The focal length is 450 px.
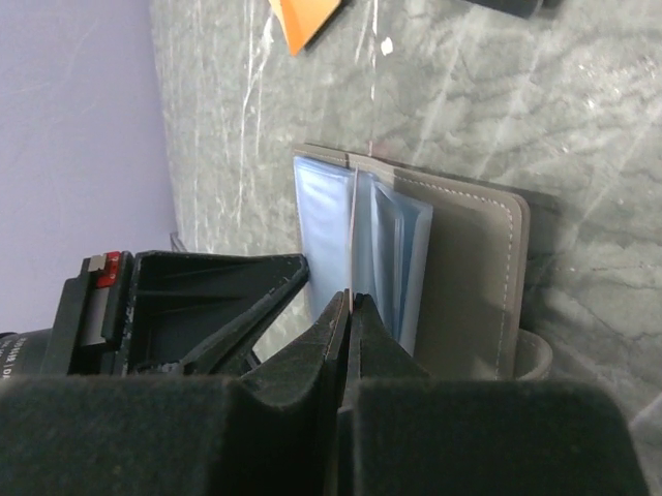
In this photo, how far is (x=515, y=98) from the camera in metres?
0.12

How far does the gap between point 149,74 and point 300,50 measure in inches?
18.98

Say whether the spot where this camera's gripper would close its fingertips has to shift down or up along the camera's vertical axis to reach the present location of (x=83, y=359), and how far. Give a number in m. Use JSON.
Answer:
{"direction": "down", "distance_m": 0.026}

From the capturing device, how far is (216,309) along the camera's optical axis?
220mm

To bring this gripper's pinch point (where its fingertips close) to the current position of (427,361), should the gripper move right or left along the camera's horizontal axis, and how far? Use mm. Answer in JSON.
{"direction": "right", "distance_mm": 29}

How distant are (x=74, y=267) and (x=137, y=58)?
0.30 m

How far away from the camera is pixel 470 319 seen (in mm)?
142

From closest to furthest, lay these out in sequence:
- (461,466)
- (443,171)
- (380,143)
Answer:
(461,466) < (443,171) < (380,143)

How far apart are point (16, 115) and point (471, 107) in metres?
0.62

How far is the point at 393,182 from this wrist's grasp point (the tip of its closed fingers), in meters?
0.05

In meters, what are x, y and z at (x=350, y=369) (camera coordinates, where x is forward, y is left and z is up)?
(0.084, -0.004, -0.023)

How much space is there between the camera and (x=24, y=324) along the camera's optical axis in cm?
66.3

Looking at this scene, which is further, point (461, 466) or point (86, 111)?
point (86, 111)

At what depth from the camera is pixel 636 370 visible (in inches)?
4.02

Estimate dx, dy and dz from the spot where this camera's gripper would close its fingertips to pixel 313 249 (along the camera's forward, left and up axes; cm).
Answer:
(6.4, 1.5, 1.7)

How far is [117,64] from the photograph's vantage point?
599 mm

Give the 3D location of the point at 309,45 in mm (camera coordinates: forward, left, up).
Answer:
(220, 10, 99)

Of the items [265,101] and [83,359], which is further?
[265,101]

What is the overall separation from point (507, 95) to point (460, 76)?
20 mm

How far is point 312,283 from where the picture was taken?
23.3 centimetres

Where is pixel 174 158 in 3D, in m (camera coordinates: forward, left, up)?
(0.593, 0.199, 0.115)

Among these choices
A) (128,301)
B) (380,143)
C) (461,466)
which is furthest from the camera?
(128,301)

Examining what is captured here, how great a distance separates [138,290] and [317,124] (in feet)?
0.38

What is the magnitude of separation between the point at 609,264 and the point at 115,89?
2.125ft

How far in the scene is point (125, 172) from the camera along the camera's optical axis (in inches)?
25.63

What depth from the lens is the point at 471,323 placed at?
0.14 meters

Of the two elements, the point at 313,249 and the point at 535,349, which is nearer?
the point at 535,349
